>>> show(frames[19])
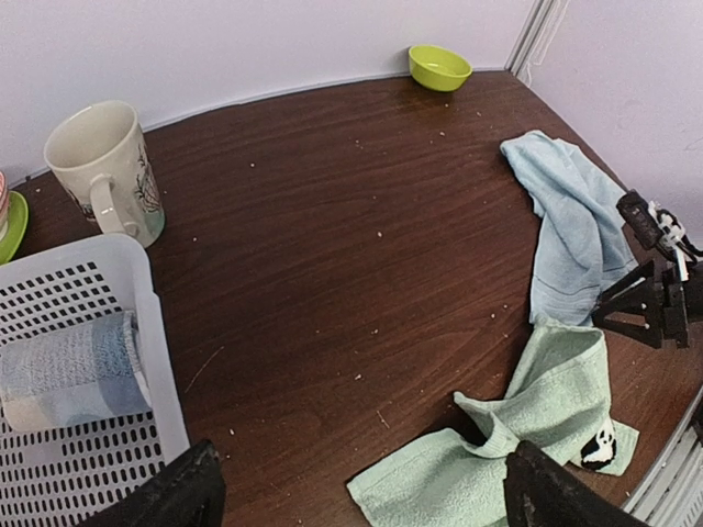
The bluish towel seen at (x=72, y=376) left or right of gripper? Left.
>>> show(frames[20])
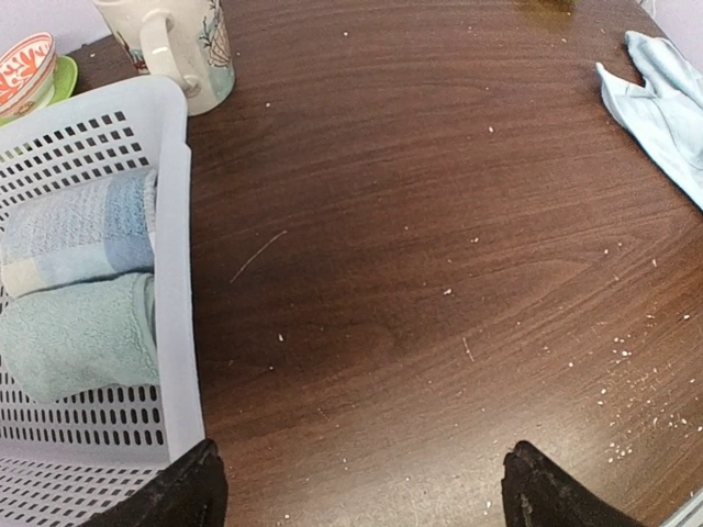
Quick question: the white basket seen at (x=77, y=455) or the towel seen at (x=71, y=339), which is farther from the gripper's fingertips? The white basket.
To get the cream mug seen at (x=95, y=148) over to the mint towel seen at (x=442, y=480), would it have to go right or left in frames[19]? Right.
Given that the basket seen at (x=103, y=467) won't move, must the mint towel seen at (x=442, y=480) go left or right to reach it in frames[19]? Left.
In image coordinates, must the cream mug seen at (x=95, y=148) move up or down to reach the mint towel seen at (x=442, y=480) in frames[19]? Down.
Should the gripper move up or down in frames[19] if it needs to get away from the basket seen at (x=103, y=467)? Up.
